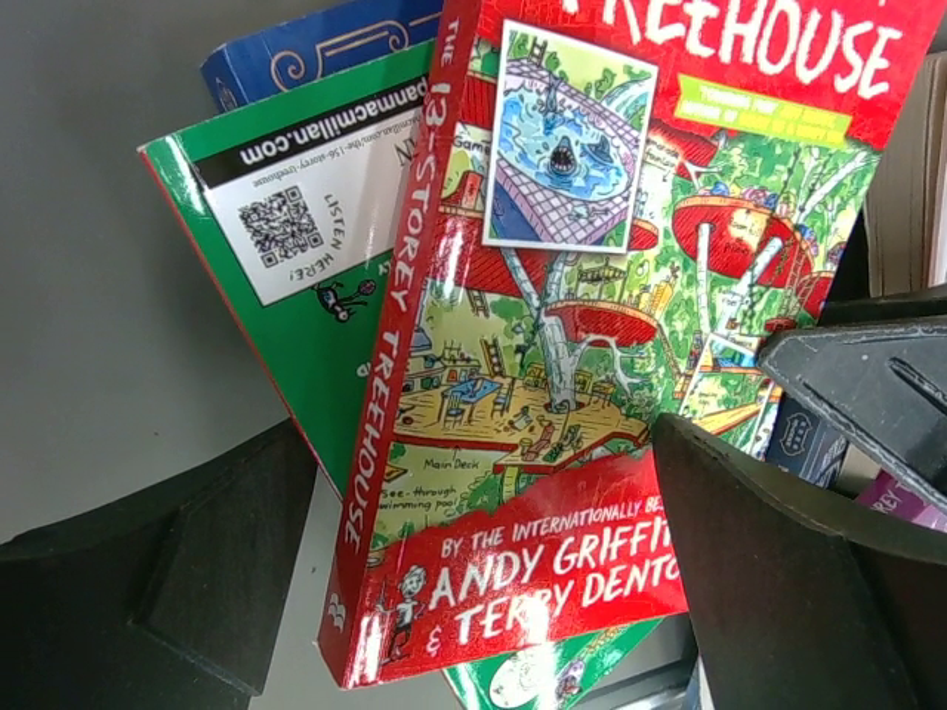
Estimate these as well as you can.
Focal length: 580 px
[request] To move the blue book at pixel x=326, y=36 toward the frame edge it is already nearest, should the wrist yaw right or left?
[reply] Right
[request] If a printed copy of the photo were rotated by 180 degrees twice, where would the green book at pixel x=281, y=252 be, right or left?
[reply] Left
